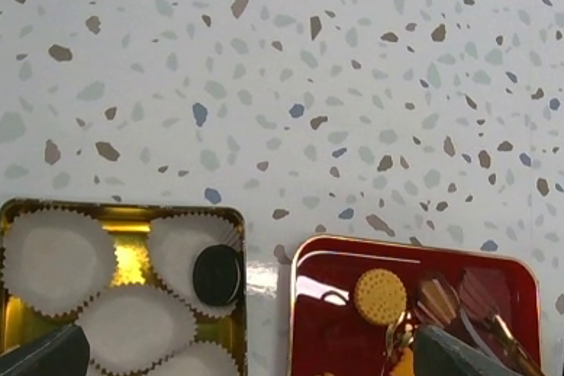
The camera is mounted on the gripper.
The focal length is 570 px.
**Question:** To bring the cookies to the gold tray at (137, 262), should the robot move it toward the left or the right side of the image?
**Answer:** Left

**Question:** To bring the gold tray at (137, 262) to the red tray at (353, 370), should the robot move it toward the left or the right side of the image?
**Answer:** Right

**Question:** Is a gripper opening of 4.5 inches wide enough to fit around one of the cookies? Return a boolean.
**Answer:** True

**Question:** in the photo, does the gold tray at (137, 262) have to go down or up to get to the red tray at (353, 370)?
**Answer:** Down

